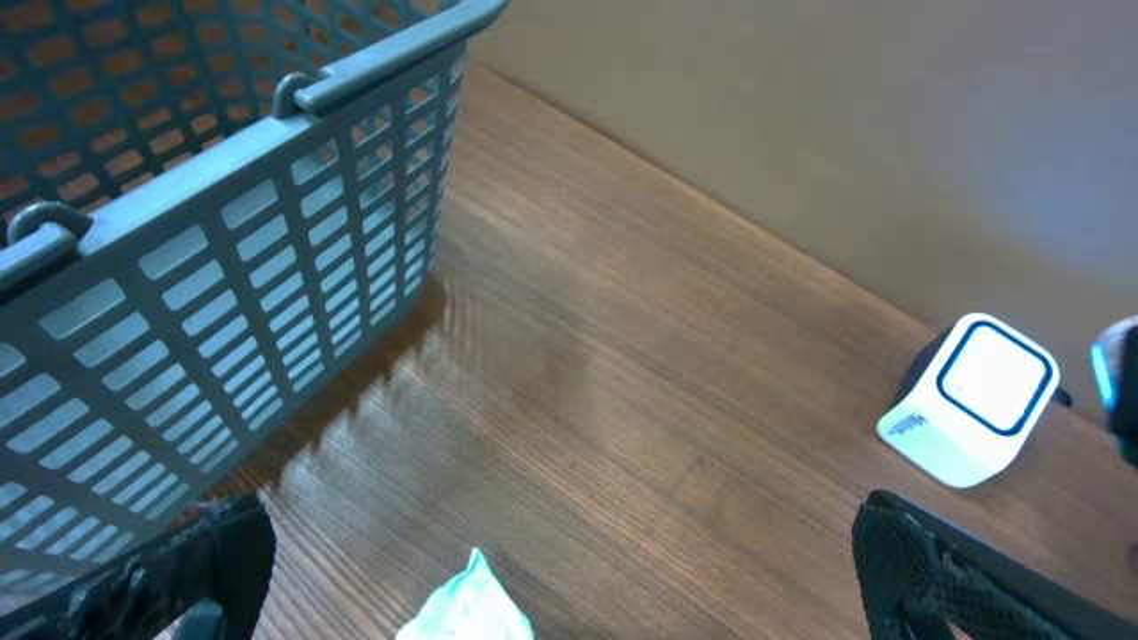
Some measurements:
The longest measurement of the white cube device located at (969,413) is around 137 mm.
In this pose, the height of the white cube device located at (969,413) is 89 mm.
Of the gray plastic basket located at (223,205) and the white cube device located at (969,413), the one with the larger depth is the white cube device.
